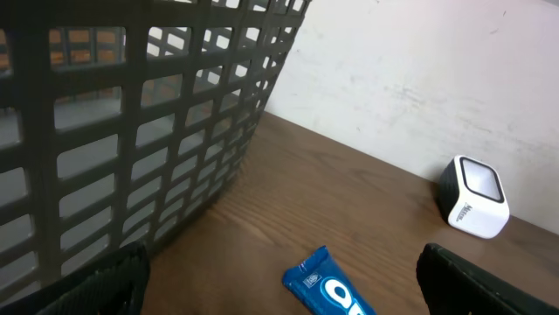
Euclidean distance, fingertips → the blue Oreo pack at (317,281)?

199 millimetres

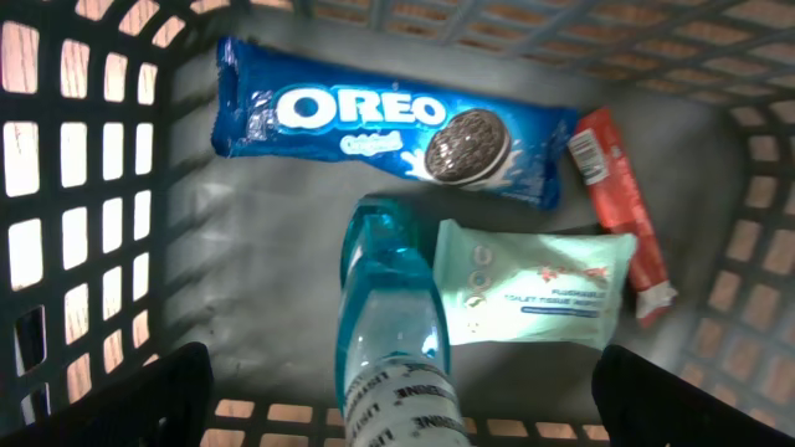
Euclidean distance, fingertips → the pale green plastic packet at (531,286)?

164 millimetres

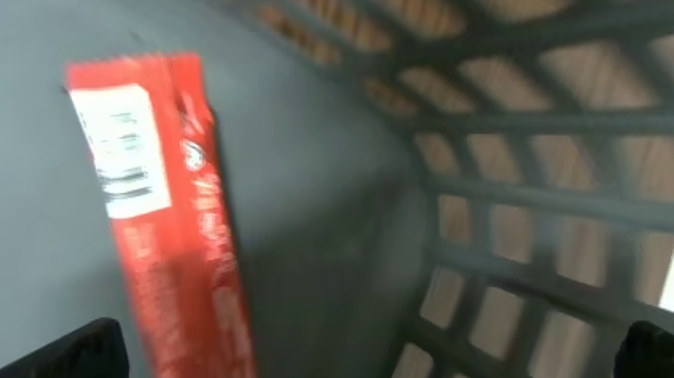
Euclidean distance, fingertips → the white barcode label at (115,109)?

87 millimetres

